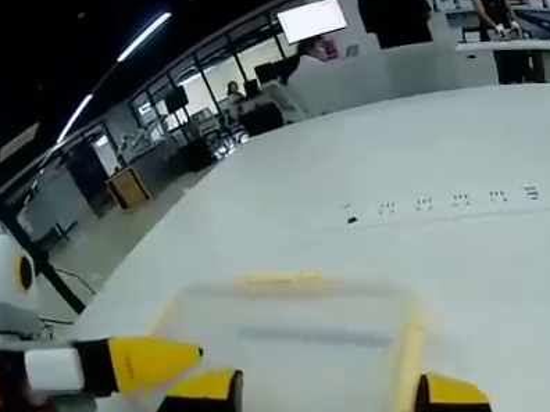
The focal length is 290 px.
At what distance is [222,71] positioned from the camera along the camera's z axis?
5452 millimetres

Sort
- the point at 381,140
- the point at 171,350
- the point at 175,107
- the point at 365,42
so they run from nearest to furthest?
the point at 171,350 < the point at 381,140 < the point at 365,42 < the point at 175,107

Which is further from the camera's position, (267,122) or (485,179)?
(267,122)

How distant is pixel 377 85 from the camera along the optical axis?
2.082m

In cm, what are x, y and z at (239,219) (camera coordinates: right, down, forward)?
(-5.7, 2.2, 46.5)

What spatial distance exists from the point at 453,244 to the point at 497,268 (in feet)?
0.168

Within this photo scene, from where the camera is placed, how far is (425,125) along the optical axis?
500mm

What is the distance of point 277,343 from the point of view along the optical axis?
0.192 m

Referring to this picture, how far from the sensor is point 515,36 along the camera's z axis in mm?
2128

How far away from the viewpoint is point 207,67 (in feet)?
17.900

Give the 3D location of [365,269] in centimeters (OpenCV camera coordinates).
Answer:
(8.2, 5.8, 25.1)

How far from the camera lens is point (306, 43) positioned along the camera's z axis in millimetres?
2227

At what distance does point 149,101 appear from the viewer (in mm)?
5879

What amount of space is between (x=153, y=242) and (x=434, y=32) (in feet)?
7.871

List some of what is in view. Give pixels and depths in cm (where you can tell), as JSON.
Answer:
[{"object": "people", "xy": [393, 3], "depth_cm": 155.8}, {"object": "container", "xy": [295, 365], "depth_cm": 17.1}, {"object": "yellow latch", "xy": [409, 359]}]

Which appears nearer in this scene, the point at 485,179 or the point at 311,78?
the point at 485,179

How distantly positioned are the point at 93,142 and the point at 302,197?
6.598 meters

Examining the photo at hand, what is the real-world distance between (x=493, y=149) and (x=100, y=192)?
664.6 cm
